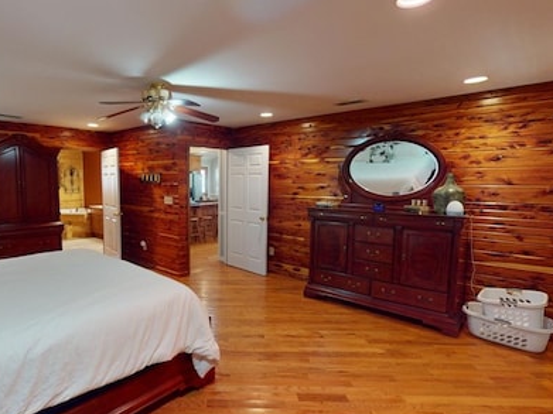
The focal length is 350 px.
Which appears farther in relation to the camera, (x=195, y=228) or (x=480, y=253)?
(x=195, y=228)

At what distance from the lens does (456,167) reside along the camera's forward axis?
153 inches

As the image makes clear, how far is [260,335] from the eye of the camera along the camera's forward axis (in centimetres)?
316

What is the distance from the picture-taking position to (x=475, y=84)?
3.39m

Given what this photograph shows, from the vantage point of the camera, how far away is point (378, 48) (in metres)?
2.34

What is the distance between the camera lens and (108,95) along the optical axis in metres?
3.00

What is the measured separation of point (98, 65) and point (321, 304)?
3.24 m

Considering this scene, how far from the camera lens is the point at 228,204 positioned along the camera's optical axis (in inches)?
218

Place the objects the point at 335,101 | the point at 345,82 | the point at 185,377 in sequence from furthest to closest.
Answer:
the point at 335,101
the point at 345,82
the point at 185,377

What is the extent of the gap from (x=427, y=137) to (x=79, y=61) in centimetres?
340

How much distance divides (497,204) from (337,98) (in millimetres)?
1766

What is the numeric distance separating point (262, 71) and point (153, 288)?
1727 millimetres

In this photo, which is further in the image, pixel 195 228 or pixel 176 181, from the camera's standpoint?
pixel 195 228

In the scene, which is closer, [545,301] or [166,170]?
[545,301]

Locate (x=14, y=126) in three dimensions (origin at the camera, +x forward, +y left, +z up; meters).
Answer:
(4.24, 3.64, 1.12)

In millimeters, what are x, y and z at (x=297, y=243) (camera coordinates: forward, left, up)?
(4996, -225, -513)

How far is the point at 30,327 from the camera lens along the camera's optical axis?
147cm

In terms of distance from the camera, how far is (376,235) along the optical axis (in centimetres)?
384

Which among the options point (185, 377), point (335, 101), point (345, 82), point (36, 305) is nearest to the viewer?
point (36, 305)

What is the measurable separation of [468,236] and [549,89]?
1.39m

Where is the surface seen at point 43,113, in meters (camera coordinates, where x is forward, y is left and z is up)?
(3.74, 2.81, 1.12)

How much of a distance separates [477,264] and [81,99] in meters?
4.17

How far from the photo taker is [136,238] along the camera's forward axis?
5.31 meters
